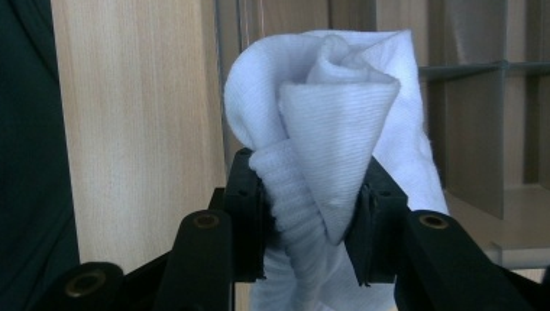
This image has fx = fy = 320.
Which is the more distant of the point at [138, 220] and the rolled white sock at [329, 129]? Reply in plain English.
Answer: Out of the point at [138, 220] and the rolled white sock at [329, 129], the one further from the camera is the point at [138, 220].
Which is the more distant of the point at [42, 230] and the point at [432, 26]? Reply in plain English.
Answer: Out of the point at [42, 230] and the point at [432, 26], the one further from the camera is the point at [42, 230].
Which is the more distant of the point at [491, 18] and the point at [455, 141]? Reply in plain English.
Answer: Out of the point at [491, 18] and the point at [455, 141], the one further from the camera is the point at [455, 141].
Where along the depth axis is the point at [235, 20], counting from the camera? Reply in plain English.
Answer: Measured from the camera, the point at [235, 20] is 19.0 cm away.
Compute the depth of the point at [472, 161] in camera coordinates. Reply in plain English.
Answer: Seen from the camera, the point at [472, 161] lies at a depth of 17.2 cm.
